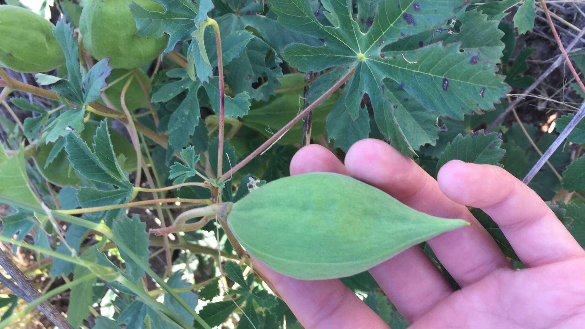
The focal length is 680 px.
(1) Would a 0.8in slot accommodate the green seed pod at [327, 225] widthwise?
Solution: No.
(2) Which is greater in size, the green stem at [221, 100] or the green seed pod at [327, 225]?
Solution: The green seed pod.
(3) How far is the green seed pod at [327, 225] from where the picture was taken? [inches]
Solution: 8.9in.
